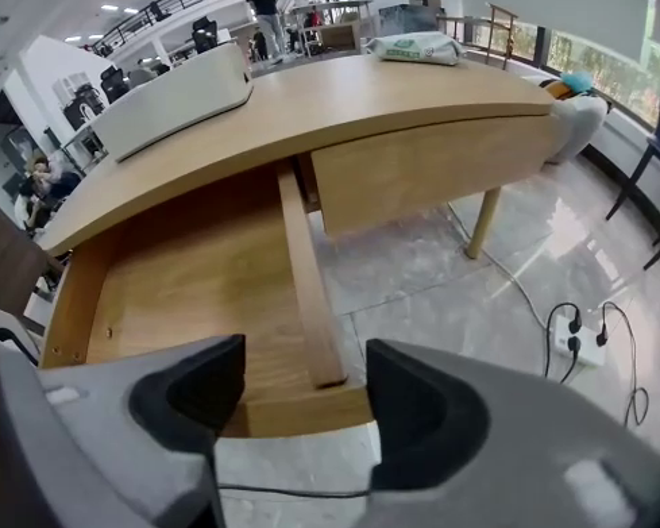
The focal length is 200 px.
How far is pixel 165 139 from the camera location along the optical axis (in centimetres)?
20.4

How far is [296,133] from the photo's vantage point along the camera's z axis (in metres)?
0.13

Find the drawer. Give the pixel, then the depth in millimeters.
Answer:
[201,277], 207 millimeters

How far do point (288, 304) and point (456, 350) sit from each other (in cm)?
45.3

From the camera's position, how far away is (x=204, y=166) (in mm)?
126

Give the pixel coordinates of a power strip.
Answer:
[583,335]

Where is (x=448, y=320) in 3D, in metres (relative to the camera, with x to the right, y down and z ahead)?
(0.293, 0.143, 0.478)

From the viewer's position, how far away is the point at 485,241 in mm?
577

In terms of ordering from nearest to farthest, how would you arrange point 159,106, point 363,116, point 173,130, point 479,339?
point 363,116 → point 159,106 → point 173,130 → point 479,339

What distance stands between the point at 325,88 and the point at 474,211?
67.5cm

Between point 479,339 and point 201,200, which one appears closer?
point 201,200

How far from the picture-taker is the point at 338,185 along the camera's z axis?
0.18 meters

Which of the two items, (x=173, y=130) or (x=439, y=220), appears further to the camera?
(x=439, y=220)

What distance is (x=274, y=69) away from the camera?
6.653 feet

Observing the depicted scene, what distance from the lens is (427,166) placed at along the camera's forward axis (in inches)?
7.52

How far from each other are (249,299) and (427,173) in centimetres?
22.6

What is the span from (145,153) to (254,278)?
0.25m

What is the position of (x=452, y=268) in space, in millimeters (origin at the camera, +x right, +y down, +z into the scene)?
(346, 17, 547)

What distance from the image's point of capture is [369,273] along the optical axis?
22.32 inches
